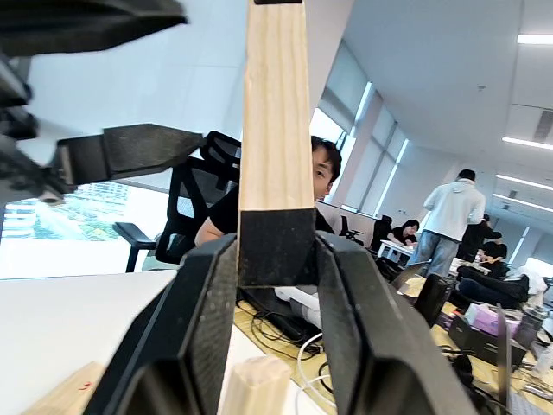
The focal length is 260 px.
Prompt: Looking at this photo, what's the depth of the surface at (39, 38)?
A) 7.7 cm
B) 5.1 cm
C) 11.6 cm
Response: C) 11.6 cm

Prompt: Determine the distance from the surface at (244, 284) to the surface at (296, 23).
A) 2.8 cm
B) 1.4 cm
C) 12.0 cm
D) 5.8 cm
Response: C) 12.0 cm

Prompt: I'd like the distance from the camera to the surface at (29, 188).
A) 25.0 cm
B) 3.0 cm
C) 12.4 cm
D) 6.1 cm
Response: C) 12.4 cm

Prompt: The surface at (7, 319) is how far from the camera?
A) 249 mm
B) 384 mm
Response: B) 384 mm

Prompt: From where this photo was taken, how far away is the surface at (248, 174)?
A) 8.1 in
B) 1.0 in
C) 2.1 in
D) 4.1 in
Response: D) 4.1 in

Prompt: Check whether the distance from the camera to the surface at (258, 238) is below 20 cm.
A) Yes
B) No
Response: A) Yes

